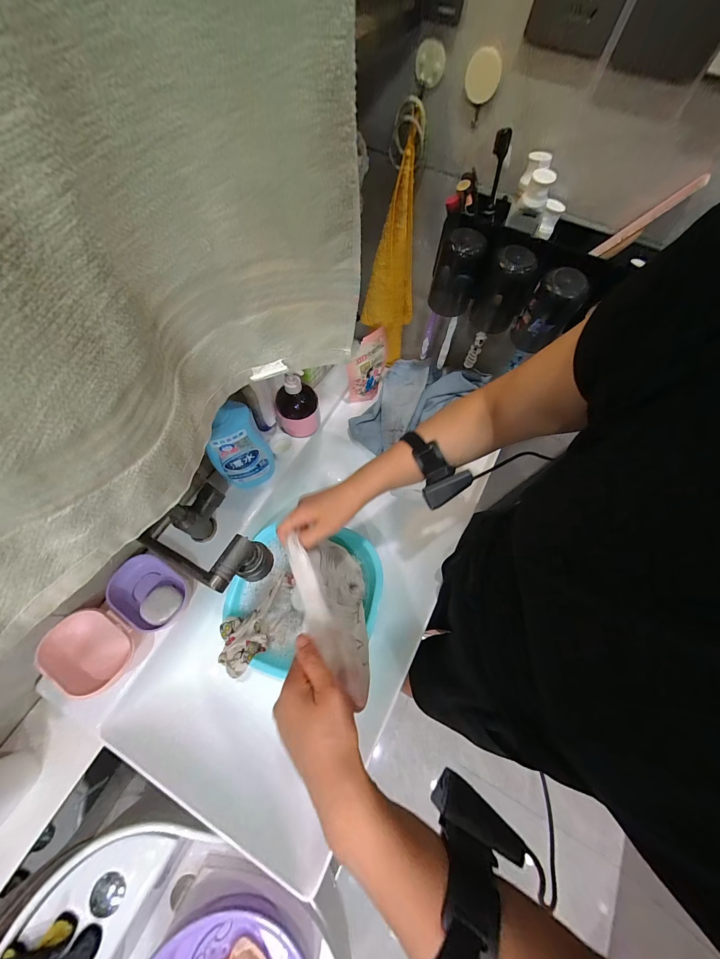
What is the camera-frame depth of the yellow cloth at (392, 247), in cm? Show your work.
Opposite edges: (415, 126), (367, 325)
True size across the line of sight ≈ 40.7 cm
Apparent size = √((415 - 367)² + (325 - 126)²) = 205 px
Focal length ≈ 320 px
Depth = focal length × true size / apparent size = 320 × 40.7 / 205 = 63.5 cm
